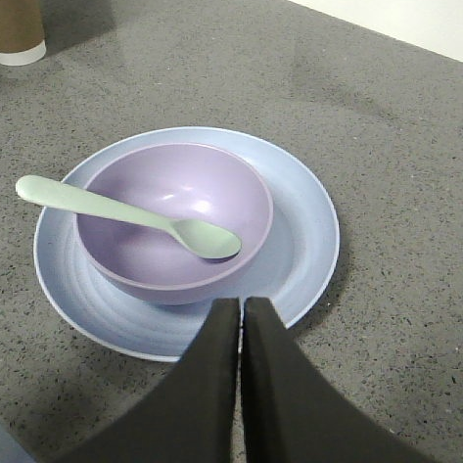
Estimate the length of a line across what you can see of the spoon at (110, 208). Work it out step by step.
Physical size ≈ 15.8 cm
Edges: (19, 179), (238, 250)
Size in the image = √((238 - 19)² + (250 - 179)²) = 230 px
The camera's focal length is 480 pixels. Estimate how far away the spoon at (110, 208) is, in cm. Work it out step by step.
Distance = focal length · physical size / size in the image = 480 · 15.8 / 230 = 33.0 cm
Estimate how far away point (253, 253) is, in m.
0.304
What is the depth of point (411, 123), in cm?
51.2
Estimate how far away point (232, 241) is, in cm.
37.0
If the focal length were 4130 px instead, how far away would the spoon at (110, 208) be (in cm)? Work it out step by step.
Distance = focal length · physical size / size in the image = 4130 · 15.8 / 230 = 283.7 cm
